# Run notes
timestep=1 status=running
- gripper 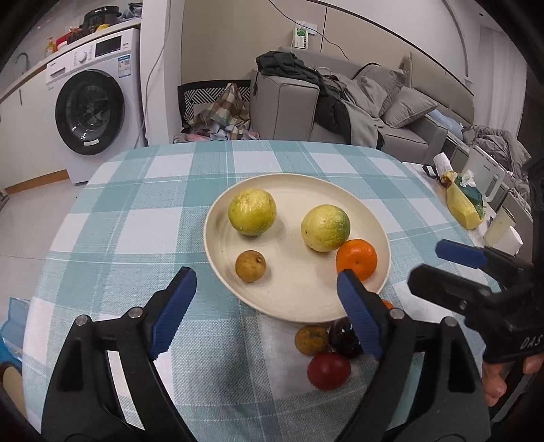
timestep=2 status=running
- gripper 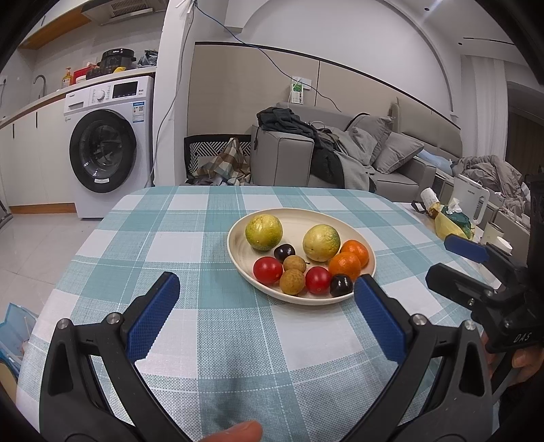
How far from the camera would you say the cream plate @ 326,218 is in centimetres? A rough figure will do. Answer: About 34 cm
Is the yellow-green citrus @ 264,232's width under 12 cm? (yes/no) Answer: Yes
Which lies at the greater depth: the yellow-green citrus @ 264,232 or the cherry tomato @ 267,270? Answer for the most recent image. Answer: The yellow-green citrus
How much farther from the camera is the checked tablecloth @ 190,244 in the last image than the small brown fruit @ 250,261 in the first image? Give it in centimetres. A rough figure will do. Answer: 11 cm
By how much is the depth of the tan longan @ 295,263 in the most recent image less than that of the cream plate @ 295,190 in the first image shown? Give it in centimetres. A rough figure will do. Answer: 5 cm
